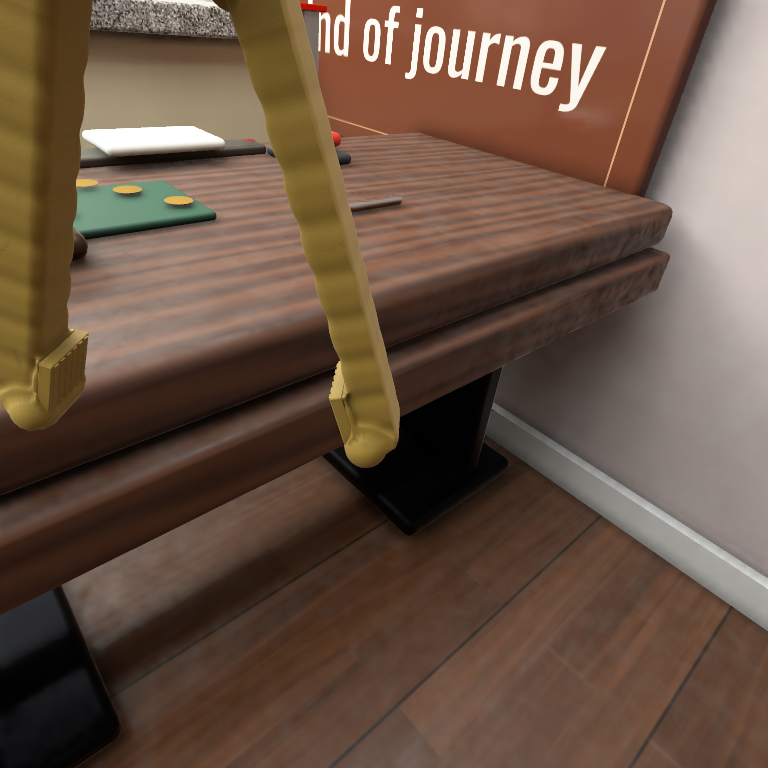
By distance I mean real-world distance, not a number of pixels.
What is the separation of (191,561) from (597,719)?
0.87 meters

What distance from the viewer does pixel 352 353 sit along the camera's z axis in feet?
0.73

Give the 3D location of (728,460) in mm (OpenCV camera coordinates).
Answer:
(737, 164, 1122)

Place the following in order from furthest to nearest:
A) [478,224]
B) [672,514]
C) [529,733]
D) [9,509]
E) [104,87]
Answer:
[104,87], [672,514], [529,733], [478,224], [9,509]

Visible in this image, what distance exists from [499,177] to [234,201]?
1.783ft

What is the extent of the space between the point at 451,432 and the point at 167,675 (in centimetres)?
80.6

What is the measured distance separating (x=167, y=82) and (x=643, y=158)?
1235mm

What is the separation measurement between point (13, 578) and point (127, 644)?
2.422ft

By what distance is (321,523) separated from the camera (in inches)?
50.21

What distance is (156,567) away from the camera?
113.7 centimetres

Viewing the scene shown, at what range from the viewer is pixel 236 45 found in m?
1.50

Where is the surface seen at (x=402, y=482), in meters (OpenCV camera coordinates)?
(0.047, 0.252, 1.344)

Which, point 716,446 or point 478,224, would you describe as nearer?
point 478,224

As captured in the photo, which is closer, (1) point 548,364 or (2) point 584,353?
(2) point 584,353

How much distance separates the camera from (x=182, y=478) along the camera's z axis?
449mm

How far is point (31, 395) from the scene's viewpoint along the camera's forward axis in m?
0.24

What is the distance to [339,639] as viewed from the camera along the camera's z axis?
1044mm

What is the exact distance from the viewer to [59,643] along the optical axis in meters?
0.94

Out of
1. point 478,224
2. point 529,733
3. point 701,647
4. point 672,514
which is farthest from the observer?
point 672,514

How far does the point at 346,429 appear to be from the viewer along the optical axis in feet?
0.80

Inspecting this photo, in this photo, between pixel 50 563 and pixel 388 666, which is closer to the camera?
pixel 50 563

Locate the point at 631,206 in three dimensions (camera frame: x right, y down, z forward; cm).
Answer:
(44.8, -32.1, 94.9)

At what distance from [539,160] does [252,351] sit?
93.0 centimetres
